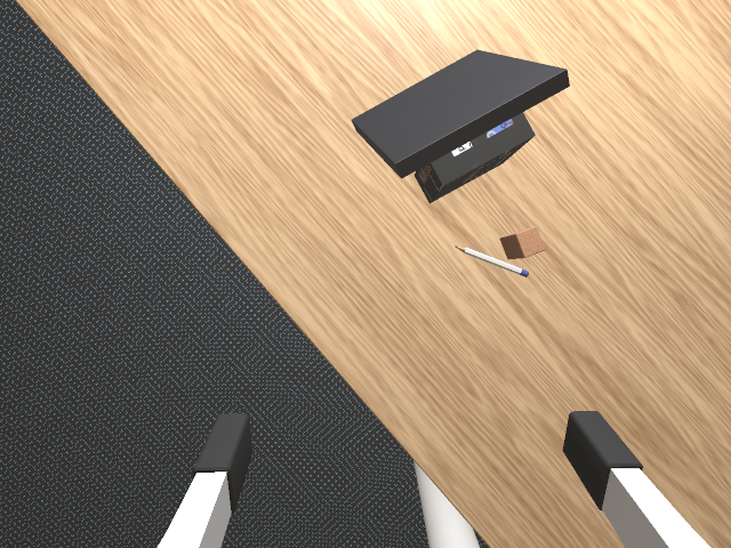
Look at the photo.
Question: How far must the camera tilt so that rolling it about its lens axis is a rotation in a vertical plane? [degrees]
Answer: 88°

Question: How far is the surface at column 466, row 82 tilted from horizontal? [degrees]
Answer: 56°

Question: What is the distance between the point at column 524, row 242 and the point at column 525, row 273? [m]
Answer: 0.073 m

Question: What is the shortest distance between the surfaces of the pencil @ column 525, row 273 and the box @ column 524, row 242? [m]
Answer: 0.005 m

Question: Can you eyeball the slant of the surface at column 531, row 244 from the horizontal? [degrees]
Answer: 0°

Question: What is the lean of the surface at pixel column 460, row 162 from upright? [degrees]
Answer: 90°

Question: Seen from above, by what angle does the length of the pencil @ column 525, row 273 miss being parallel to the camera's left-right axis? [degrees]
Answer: 21°

